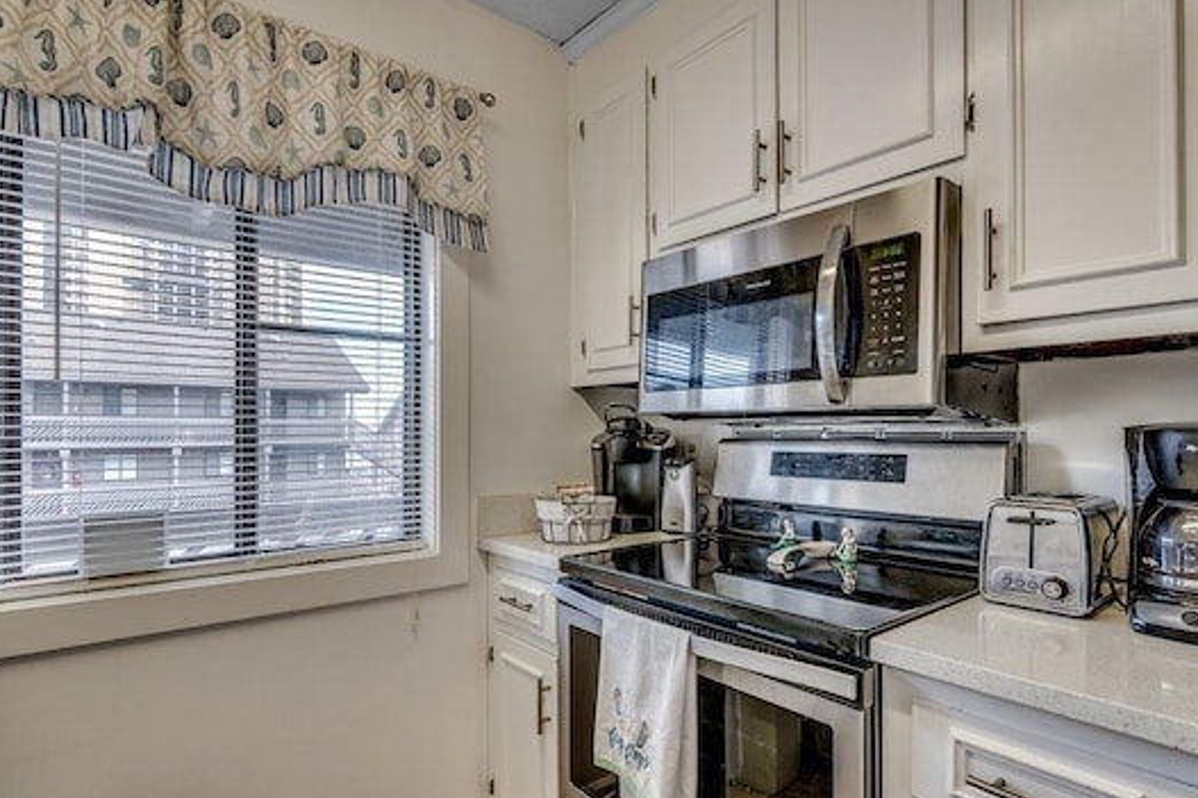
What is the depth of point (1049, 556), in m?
1.210
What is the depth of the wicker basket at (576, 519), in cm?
196.7
